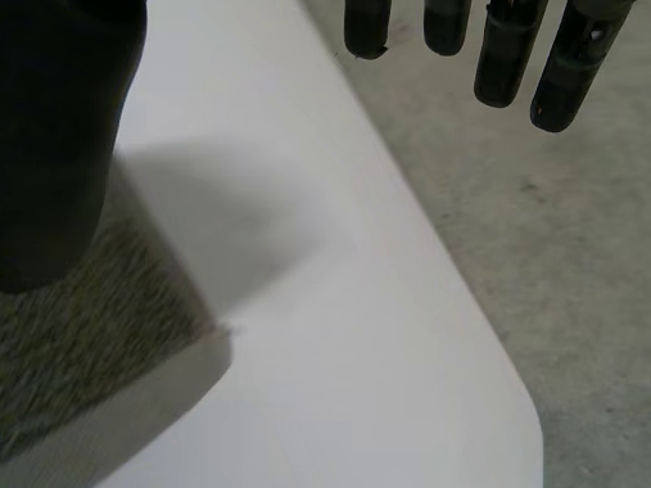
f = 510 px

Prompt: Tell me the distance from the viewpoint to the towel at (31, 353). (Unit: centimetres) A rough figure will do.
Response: 17 cm.

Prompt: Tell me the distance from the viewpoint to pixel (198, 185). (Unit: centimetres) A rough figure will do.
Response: 27 cm.

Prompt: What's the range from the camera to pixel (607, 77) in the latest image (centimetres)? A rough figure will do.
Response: 44 cm.

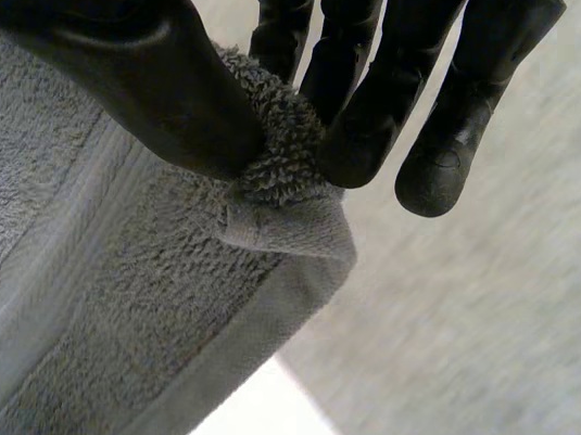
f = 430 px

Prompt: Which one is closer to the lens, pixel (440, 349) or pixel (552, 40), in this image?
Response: Pixel (552, 40).

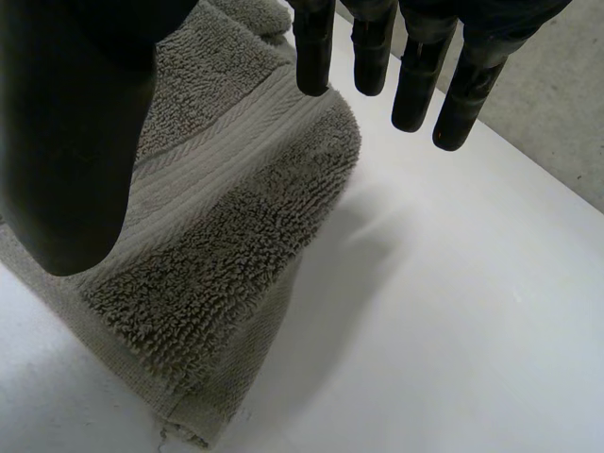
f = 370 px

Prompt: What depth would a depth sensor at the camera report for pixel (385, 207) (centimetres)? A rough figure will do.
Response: 25 cm.

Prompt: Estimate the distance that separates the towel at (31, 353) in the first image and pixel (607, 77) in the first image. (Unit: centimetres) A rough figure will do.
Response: 48 cm.

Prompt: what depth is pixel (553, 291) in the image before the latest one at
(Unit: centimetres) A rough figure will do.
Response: 61 cm.

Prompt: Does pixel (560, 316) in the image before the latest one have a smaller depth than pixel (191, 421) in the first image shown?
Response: No.

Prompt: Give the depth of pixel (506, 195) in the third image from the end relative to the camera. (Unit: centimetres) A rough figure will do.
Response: 50 cm.

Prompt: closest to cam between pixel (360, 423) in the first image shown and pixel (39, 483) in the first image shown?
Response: Pixel (39, 483) in the first image shown.

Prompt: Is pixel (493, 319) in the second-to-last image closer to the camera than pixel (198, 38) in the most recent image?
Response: No.

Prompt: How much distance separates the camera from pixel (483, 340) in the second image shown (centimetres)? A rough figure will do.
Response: 65 cm.

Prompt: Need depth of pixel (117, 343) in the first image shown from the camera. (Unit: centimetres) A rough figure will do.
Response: 19 cm.

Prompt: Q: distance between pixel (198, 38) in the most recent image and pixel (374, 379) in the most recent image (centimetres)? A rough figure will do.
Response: 20 cm.

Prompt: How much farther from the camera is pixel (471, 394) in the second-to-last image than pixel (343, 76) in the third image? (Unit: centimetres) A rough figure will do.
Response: 24 cm.

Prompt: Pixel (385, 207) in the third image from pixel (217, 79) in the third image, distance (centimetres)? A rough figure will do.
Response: 13 cm.

